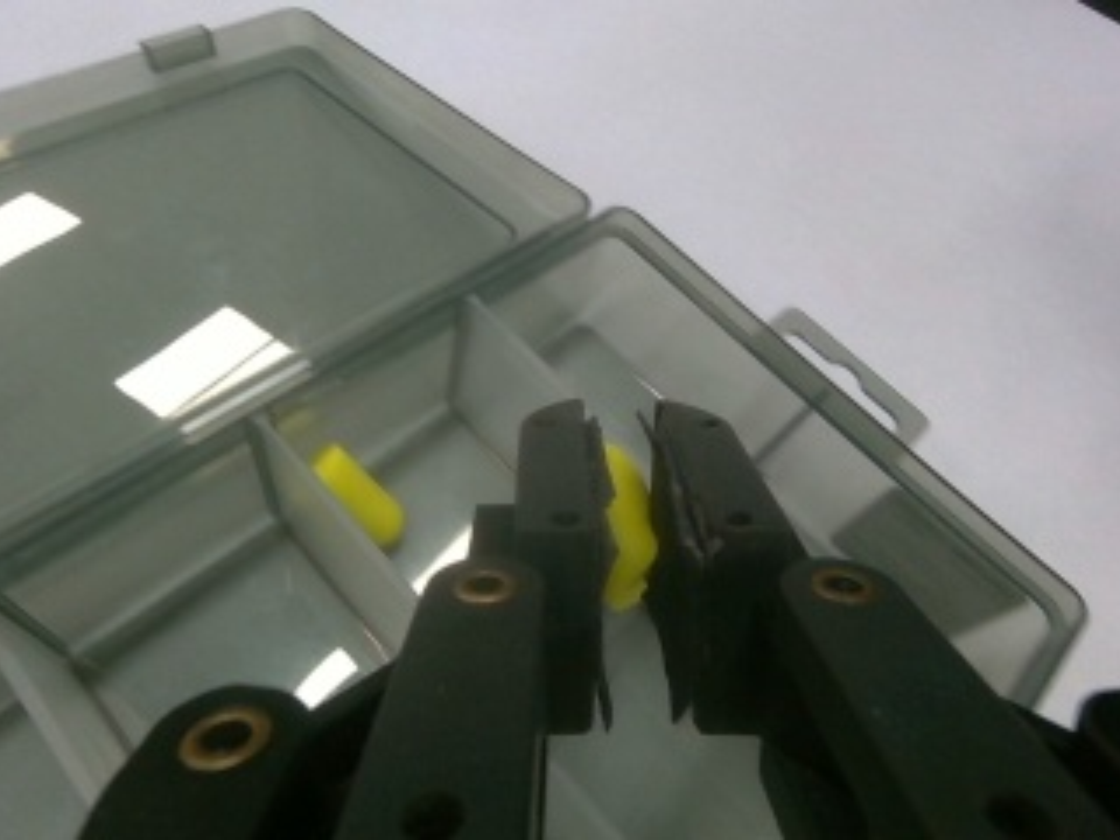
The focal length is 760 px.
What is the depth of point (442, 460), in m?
0.180
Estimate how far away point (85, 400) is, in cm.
17.2
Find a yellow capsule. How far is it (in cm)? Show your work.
Location: (379, 505)
Edge pixels: (323, 450), (396, 534)
Size in pixels = sqrt((396 - 323)^2 + (534 - 450)^2) = 111 px
Physical size: about 2.4 cm
Distance from the camera = focal length * physical size / size in pixels = 760 * 2.4 / 111 = 16.4 cm
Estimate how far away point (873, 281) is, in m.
0.246
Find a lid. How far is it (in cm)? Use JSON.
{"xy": [134, 232], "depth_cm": 19.9}
